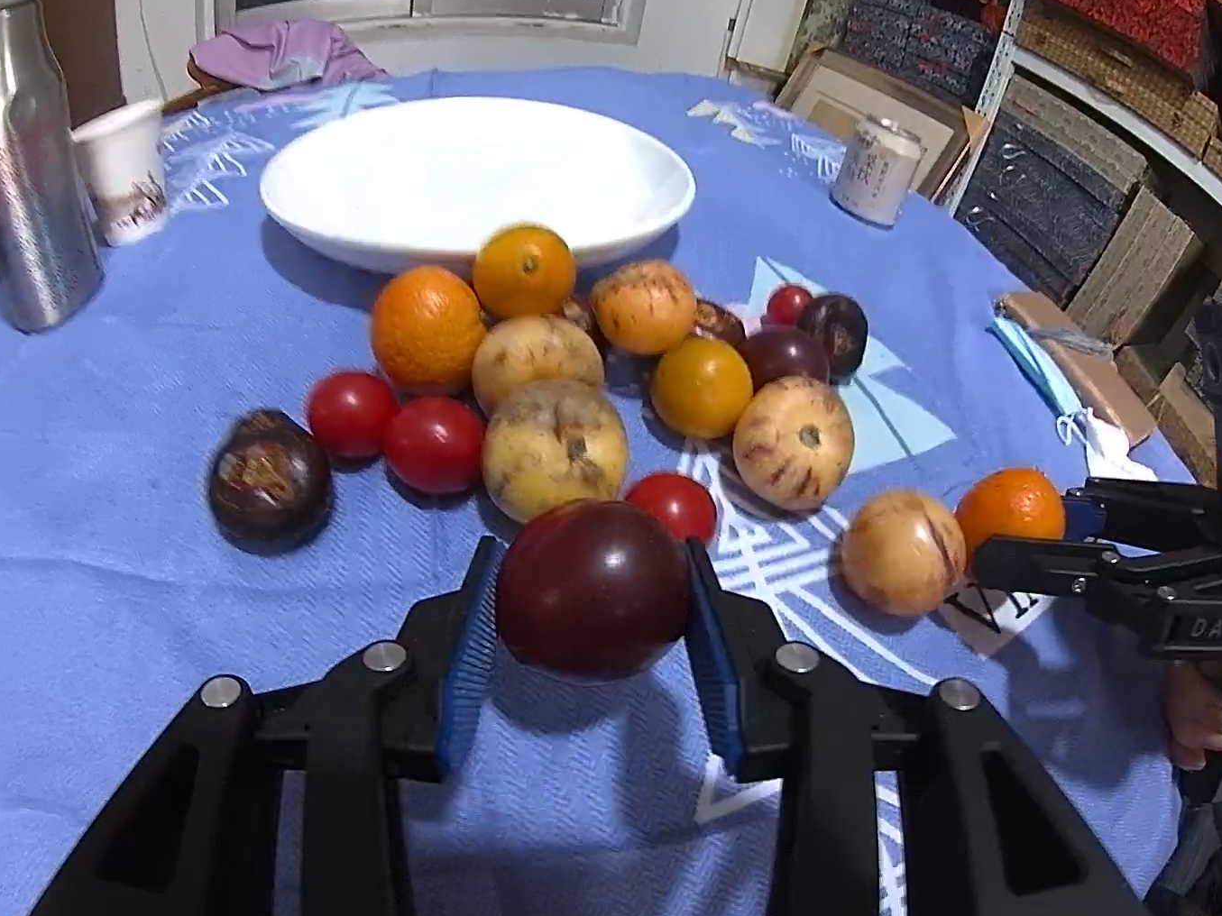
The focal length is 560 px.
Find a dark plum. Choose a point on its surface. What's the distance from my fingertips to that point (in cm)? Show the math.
Where the fingertips would meet: pixel (587, 560), depth ≈ 13.1 cm
Dark plum: pixel (593, 590), depth ≈ 9.5 cm
Ahead = object depth - fingertip depth = 9.5 - 13.1 = -3.6 cm
Right of the fingertips ≈ 0.1 cm
Down from the fingertips ≈ -0.4 cm
Straight-line distance = sqrt(ahead^2 + right^2 + down^2) = sqrt((-3.6)^2 + 0.1^2 + (-0.4)^2) = 3.6 cm
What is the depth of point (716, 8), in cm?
125.1
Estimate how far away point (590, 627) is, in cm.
9.4
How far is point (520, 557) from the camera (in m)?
0.103
